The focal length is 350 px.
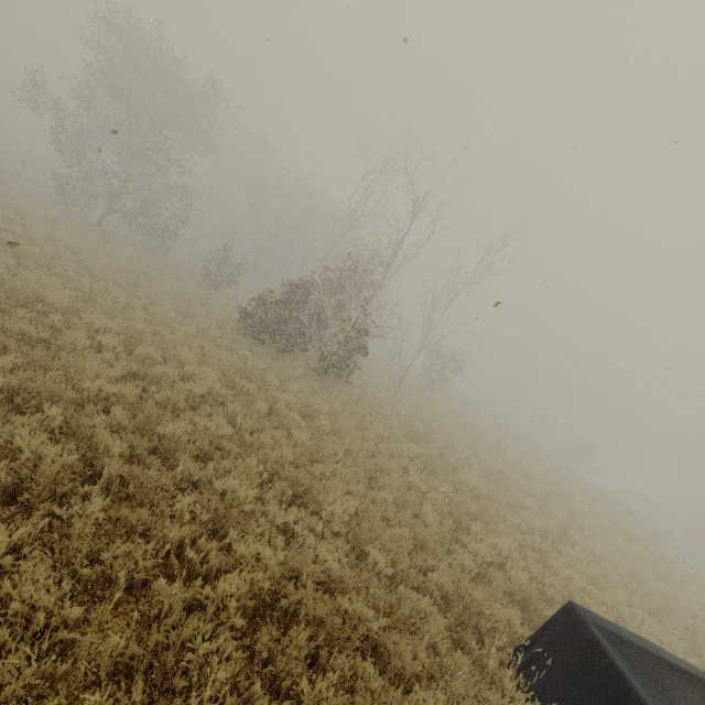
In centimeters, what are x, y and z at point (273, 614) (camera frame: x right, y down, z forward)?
(-89, 297, 400)

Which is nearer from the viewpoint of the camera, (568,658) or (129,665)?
(129,665)

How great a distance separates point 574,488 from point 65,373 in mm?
23648

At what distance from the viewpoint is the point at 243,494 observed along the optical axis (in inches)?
205

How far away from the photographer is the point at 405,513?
7.07 meters

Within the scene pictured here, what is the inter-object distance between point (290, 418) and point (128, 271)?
14.0 m

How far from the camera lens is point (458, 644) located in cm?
530

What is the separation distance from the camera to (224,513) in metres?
4.94

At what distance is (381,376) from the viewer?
25688mm

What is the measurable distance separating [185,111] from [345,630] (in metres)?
32.4

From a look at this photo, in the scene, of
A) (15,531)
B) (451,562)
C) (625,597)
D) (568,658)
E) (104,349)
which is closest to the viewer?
(15,531)

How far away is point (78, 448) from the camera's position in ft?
16.0

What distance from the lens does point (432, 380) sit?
102 feet

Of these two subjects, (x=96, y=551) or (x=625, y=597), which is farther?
(x=625, y=597)

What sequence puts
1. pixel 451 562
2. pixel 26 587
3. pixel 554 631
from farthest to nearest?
pixel 451 562
pixel 554 631
pixel 26 587

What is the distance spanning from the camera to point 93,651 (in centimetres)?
316

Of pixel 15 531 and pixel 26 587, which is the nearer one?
pixel 26 587

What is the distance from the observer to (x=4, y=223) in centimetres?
1415

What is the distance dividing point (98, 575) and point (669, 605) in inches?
532

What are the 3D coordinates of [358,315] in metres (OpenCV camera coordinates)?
(0.26, -1.61, 15.35)
